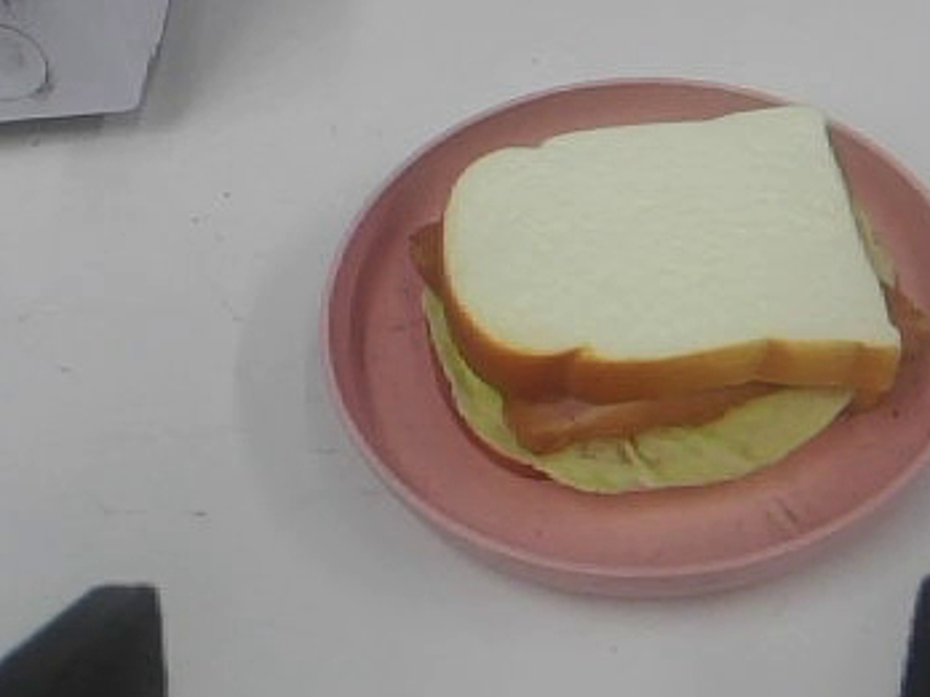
### Along the gripper's pointing direction, how far is the fingertip plane from the plate at (402, 423) (mm)?
287

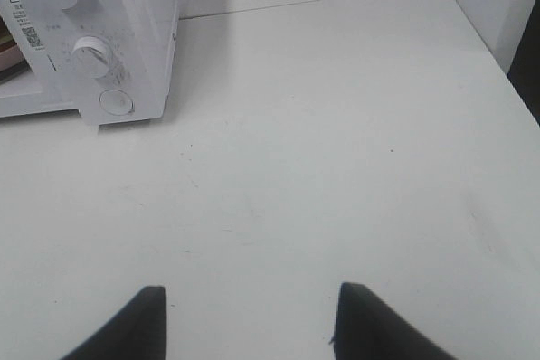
### Along the gripper's pointing direction, how far is the fingertip plane from the microwave at (134, 45) (mm)?
380

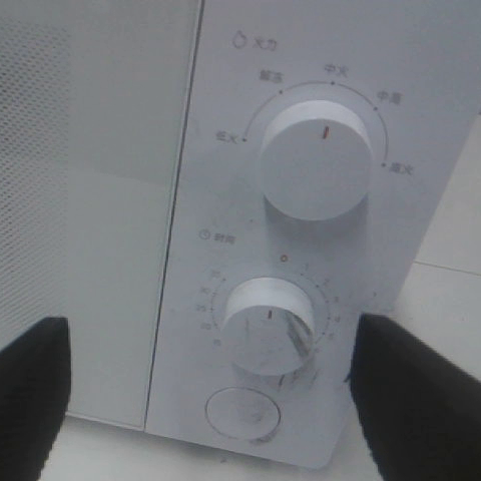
### Along the gripper's pointing direction, how far is the fingertip plane from the round button (mm)?
92

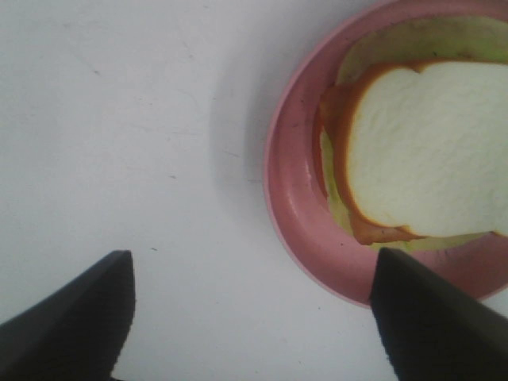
### Along the gripper's pointing direction, how far is the fingertip plane from the sandwich at (421, 146) (mm)?
113

